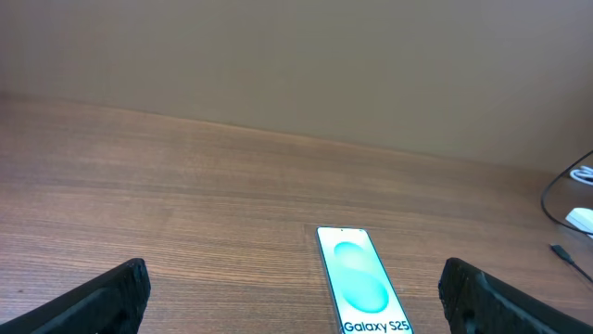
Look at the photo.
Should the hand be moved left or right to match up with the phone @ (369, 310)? right
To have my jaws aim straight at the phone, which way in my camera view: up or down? down
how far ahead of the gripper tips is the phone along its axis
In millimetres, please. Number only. 133
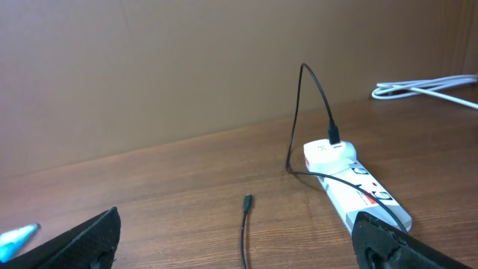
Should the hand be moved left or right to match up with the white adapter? right
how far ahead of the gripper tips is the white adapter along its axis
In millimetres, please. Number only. 217
